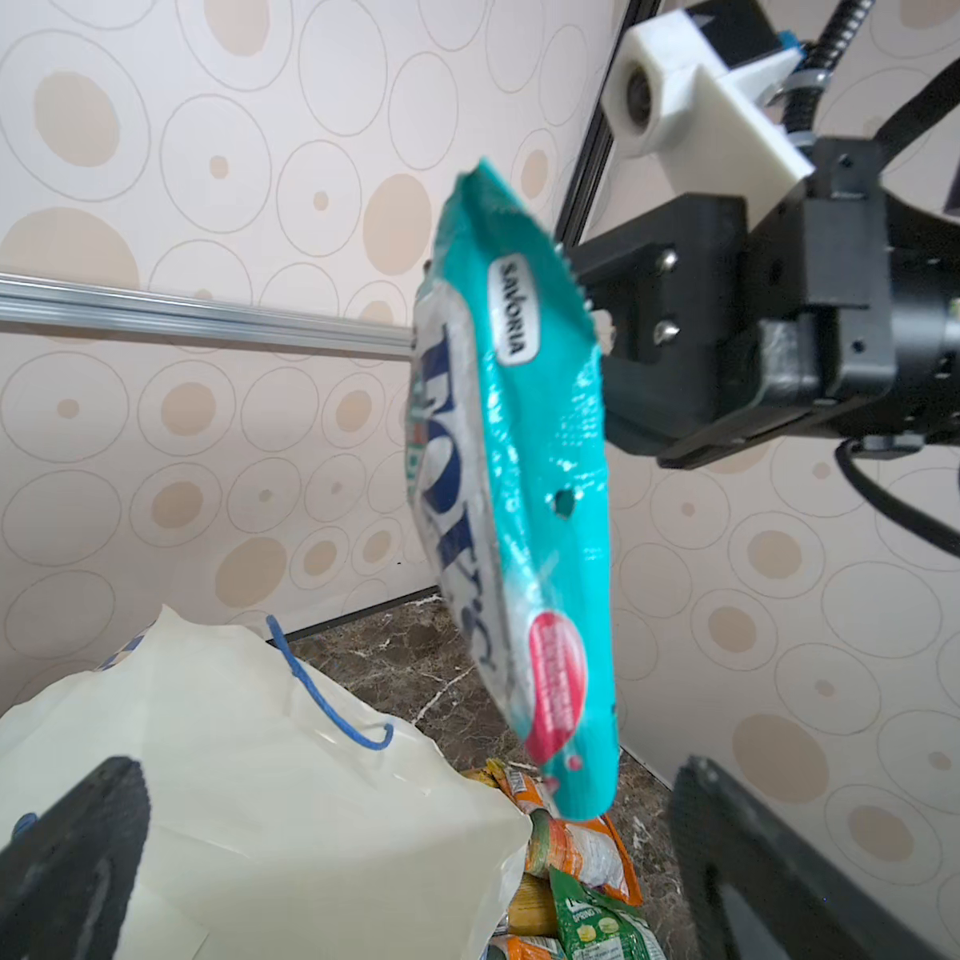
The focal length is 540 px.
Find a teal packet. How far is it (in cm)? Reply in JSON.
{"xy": [503, 428], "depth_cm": 11.3}
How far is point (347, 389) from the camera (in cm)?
70.5
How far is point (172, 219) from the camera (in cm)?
48.1
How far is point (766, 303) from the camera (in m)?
0.143
